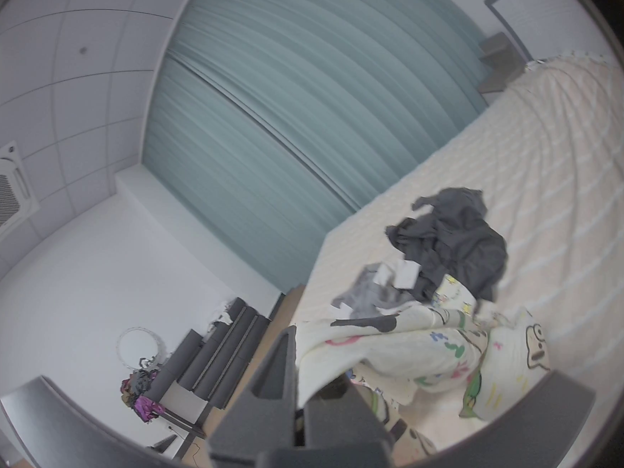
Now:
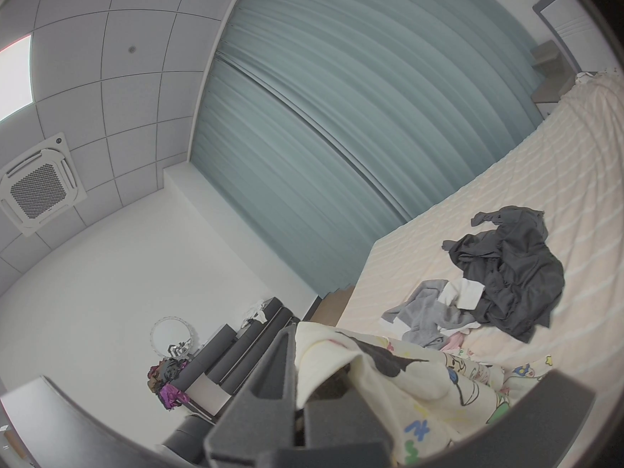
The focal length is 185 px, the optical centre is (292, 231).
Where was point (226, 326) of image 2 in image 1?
[191, 331]
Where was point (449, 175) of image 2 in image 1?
[395, 167]
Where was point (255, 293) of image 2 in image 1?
[218, 296]
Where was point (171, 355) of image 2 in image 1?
[142, 366]
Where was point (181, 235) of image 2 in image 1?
[137, 242]
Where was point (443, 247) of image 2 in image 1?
[386, 233]
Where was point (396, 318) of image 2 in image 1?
[343, 303]
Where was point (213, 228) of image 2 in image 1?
[169, 232]
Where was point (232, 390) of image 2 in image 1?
[206, 394]
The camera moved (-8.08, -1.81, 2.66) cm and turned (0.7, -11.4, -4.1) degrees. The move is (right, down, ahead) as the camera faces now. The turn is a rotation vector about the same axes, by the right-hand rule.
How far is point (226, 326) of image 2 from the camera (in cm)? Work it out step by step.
In image 1: (191, 331)
Lens distortion: too large to triangulate
Depth by eye ≈ 179.0 cm
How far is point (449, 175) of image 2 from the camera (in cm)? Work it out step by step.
In image 1: (395, 167)
Lens distortion: too large to triangulate
Depth by eye ≈ 104.3 cm
